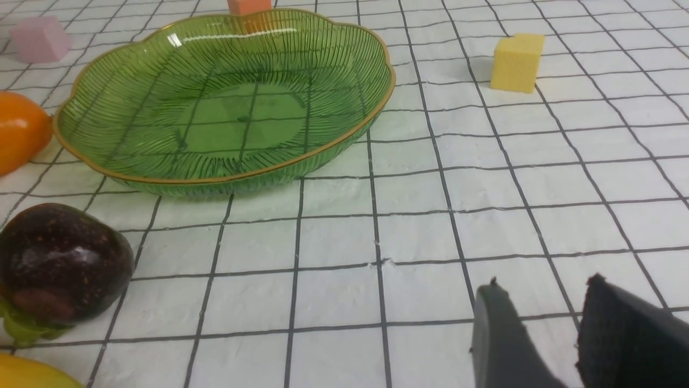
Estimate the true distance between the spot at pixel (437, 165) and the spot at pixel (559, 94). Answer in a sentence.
The Euclidean distance from the spot at pixel (437, 165) to the spot at pixel (559, 94) measures 138 mm.
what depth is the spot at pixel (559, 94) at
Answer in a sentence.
From where the picture was taken, the spot at pixel (559, 94) is about 397 mm away.
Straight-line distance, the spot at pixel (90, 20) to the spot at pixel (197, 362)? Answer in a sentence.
The Euclidean distance from the spot at pixel (90, 20) to the spot at pixel (197, 362) measures 505 mm.
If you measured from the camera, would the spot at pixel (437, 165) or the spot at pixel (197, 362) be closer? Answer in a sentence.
Between the spot at pixel (437, 165) and the spot at pixel (197, 362), the one that comes first in depth is the spot at pixel (197, 362).
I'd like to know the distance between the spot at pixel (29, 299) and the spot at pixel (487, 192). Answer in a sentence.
The 3D distance between the spot at pixel (29, 299) and the spot at pixel (487, 192) comes to 258 mm.
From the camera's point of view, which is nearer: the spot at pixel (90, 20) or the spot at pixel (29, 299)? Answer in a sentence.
Between the spot at pixel (90, 20) and the spot at pixel (29, 299), the one that comes first in depth is the spot at pixel (29, 299).
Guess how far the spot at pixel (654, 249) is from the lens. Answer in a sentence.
Relative to the camera, the spot at pixel (654, 249) sits at a depth of 273 mm.
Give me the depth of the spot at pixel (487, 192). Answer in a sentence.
Looking through the camera, the spot at pixel (487, 192) is about 315 mm away.
